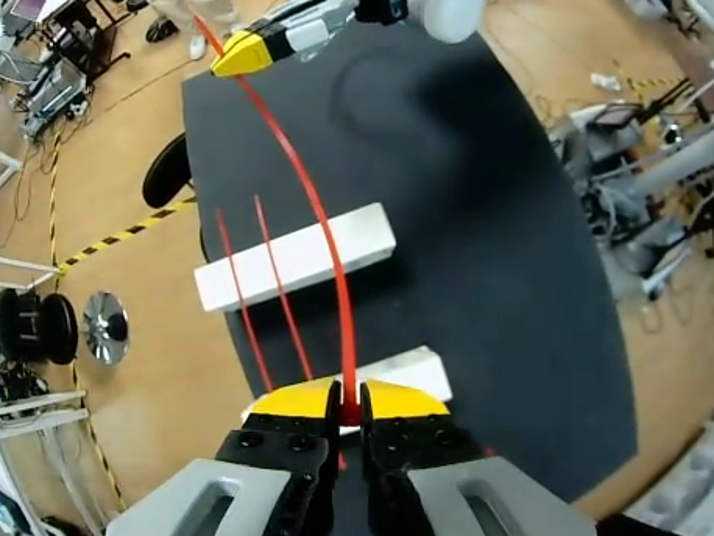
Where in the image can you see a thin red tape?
(346, 329)

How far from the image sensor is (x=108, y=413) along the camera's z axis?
50.54 inches

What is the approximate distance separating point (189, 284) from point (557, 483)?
1.48 m

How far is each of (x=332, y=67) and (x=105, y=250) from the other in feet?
5.07

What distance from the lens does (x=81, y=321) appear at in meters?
1.34

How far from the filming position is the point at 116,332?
1313 millimetres

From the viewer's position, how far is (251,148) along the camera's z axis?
566mm

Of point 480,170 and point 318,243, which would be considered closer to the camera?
point 318,243

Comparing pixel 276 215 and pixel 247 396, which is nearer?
pixel 276 215

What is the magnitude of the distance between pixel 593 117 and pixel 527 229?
944 millimetres

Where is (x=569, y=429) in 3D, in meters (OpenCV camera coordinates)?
(0.406, 0.322, 0.484)

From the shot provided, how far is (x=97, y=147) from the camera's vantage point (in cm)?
145.1

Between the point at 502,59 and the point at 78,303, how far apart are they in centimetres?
272.3

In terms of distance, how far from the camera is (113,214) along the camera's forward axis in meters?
1.39

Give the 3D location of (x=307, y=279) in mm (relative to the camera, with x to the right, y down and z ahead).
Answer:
(-68, 17, 455)

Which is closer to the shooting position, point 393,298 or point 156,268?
point 393,298

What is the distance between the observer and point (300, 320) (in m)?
0.53

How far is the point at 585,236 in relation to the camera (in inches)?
20.75
